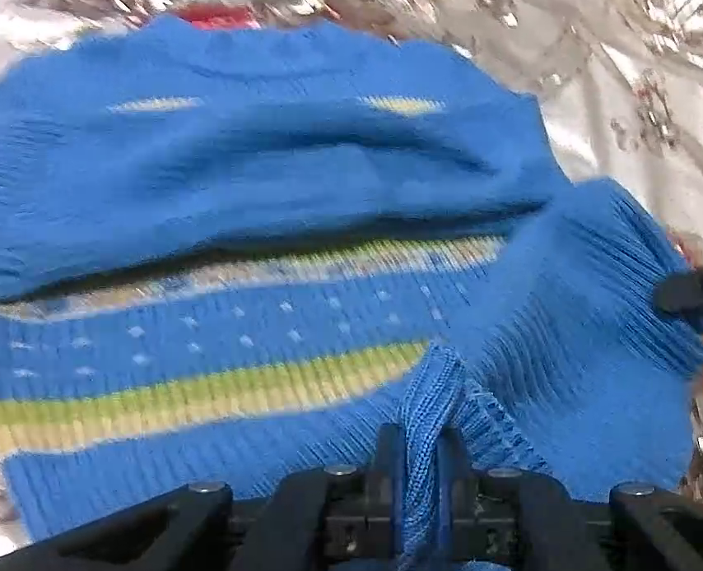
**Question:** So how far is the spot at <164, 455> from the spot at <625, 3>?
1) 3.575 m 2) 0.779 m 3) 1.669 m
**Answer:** 2)

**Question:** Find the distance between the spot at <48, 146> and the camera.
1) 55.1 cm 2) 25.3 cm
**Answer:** 2)

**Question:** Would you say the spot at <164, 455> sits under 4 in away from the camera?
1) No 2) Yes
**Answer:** 1)

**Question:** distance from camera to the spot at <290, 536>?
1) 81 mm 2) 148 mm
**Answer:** 1)

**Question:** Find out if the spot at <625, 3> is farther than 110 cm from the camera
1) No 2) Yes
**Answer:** 1)

